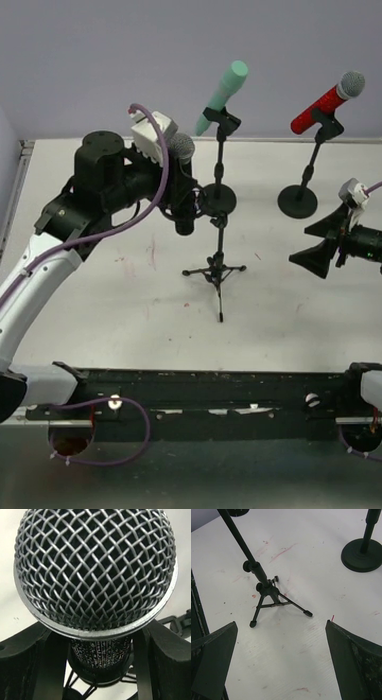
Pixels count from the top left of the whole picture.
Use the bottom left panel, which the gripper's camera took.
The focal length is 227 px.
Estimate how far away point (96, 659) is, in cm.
12.4
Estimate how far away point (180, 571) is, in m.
0.588
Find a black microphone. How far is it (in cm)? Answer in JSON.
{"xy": [95, 552], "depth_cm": 6.7}
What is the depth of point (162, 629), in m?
0.097
